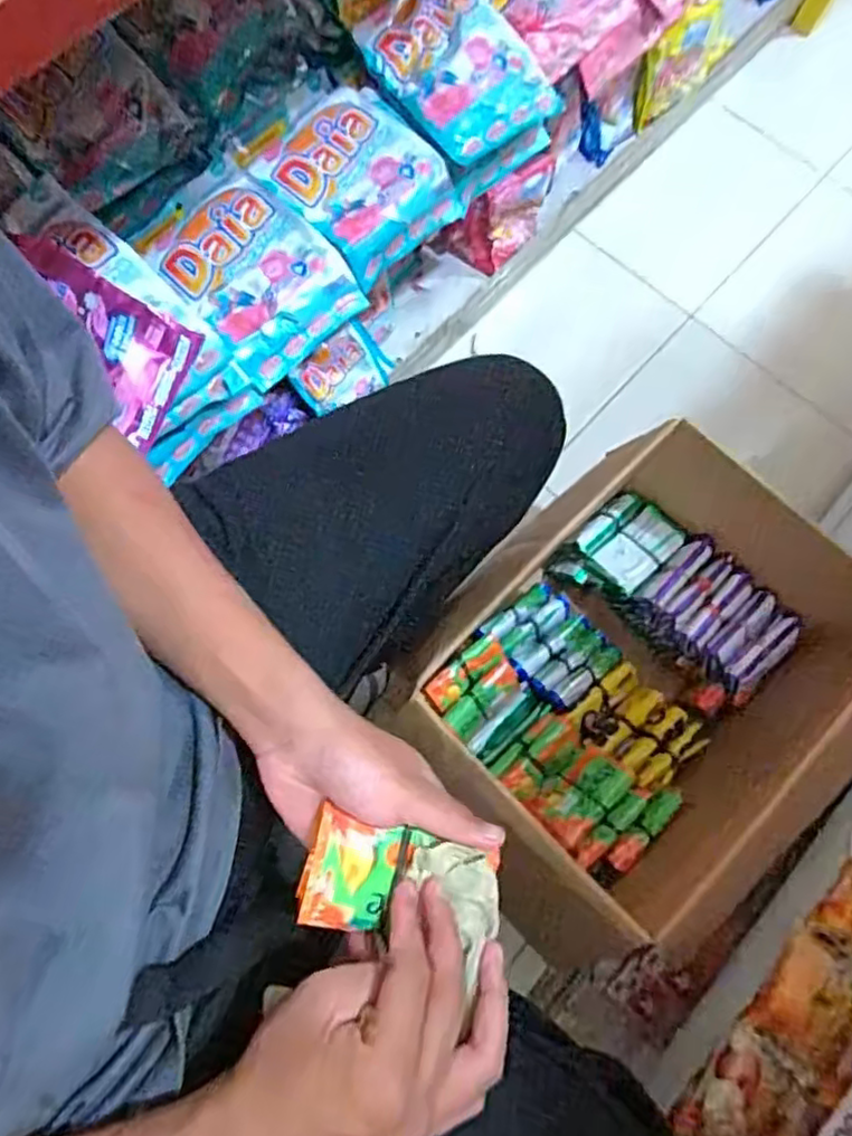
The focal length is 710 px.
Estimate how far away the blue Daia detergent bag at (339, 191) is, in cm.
73.9
